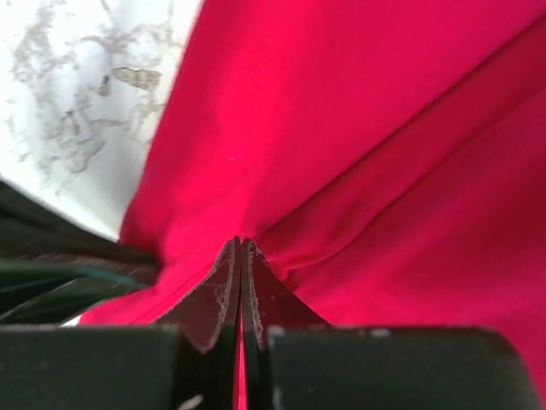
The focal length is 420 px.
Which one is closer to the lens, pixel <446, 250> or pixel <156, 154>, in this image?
The closer one is pixel <446, 250>.
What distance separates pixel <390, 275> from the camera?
Approximately 14.4 cm.
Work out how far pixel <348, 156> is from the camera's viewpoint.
Maybe 14.0 cm.
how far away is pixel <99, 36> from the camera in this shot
I'd estimate 17.8 cm.
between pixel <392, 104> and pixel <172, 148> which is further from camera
Pixel <172, 148>, I'd say.
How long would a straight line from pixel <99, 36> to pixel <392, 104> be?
It comes to 13.2 cm.
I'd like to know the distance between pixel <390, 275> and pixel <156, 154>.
Looks like 10.4 cm.
